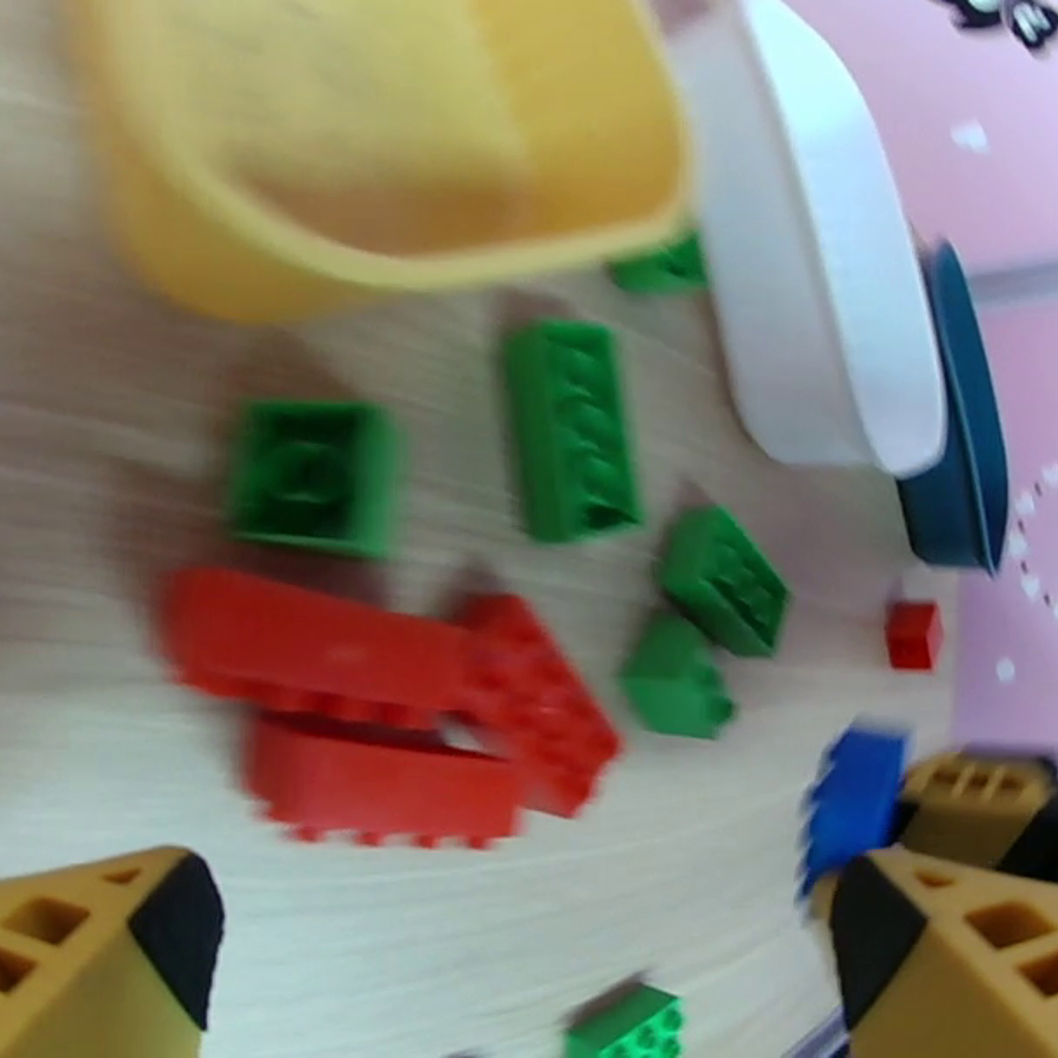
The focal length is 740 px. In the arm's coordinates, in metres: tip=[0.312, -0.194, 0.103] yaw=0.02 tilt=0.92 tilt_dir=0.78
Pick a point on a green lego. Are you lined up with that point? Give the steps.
Green lego: pixel (569, 427)
Where the gripper would land if lowered straight down: (311, 808)
Gap right in the image ~ 0.085 m
Gap up in the image ~ 0.093 m
Image right, in the arm's axes = (cos(yaw), sin(yaw)) = (cos(0.02), sin(0.02)) = (1.000, 0.020)
Image up, in the arm's axes = (-sin(yaw), cos(yaw)) = (-0.020, 1.000)
Move = gap right * image right + gap up * image up = 0.085 * (1.000, 0.020) + 0.093 * (-0.020, 1.000) = (0.083, 0.095) m
New position = tip + move = (0.312, -0.194) + (0.083, 0.095) = (0.395, -0.099) m
Distance to move = sqrt(0.083**2 + 0.095**2) = 0.126 m
Lined up (within 0.02 m)? 0.126 >= 0.02, so no
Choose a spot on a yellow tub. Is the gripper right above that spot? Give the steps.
Yellow tub: pixel (314, 155)
Where the gripper would land if lowered straight down: (311, 808)
Gap right in the image ~ 0.003 m
Gap up in the image ~ 0.160 m
Image right, in the arm's axes = (cos(yaw), sin(yaw)) = (cos(0.02), sin(0.02)) = (1.000, 0.020)
Image up, in the arm's axes = (-sin(yaw), cos(yaw)) = (-0.020, 1.000)
Move = gap right * image right + gap up * image up = 0.003 * (1.000, 0.020) + 0.160 * (-0.020, 1.000) = (0.000, 0.160) m
New position = tip + move = (0.312, -0.194) + (0.000, 0.160) = (0.312, -0.034) m
Distance to move = sqrt(0.000**2 + 0.160**2) = 0.160 m
Lined up (within 0.02 m)? 0.160 >= 0.02, so no
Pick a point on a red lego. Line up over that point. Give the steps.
Red lego: pixel (914, 622)
Where the gripper would land if lowered straight down: (311, 808)
Gap right in the image ~ 0.427 m
Gap up in the image ~ 0.031 m
Image right, in the arm's axes = (cos(yaw), sin(yaw)) = (cos(0.02), sin(0.02)) = (1.000, 0.020)
Image up, in the arm's axes = (-sin(yaw), cos(yaw)) = (-0.020, 1.000)
Move = gap right * image right + gap up * image up = 0.427 * (1.000, 0.020) + 0.031 * (-0.020, 1.000) = (0.426, 0.040) m
New position = tip + move = (0.312, -0.194) + (0.426, 0.040) = (0.738, -0.154) m
Distance to move = sqrt(0.426**2 + 0.040**2) = 0.428 m
Lined up before moving (within 0.02 m)? 0.428 >= 0.02, so no
